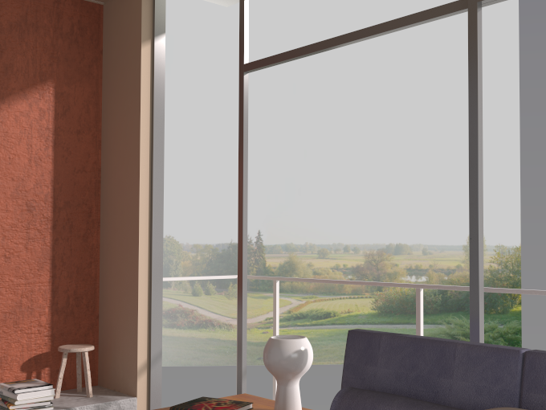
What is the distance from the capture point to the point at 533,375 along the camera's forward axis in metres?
2.32

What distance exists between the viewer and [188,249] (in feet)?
71.9

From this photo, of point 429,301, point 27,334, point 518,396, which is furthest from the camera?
point 429,301

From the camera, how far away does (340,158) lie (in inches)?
870

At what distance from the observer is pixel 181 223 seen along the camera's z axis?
22.0 metres

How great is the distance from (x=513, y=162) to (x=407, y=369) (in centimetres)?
2072

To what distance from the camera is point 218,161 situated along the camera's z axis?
869 inches

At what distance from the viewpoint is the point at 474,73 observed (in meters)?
3.05

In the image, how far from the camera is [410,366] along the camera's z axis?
2713 millimetres

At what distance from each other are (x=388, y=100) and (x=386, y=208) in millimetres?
3381

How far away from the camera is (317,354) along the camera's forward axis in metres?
21.7

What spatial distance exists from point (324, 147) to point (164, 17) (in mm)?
17081

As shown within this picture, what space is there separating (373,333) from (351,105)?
19.7 m

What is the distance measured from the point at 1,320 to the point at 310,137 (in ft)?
57.9

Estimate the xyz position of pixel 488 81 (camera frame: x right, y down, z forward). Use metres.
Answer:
(6.84, -3.92, 22.24)

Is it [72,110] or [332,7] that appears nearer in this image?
[72,110]

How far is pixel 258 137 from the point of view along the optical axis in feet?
72.6

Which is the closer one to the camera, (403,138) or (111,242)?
(111,242)

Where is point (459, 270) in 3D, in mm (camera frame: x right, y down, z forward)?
(5839, 2047, 21892)

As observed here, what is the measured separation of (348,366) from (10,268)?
9.75 feet

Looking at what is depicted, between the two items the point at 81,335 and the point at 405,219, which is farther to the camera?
the point at 405,219

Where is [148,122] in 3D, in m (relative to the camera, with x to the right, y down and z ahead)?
(-0.87, -0.58, 5.11)

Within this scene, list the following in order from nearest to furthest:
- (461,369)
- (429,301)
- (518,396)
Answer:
(518,396) → (461,369) → (429,301)
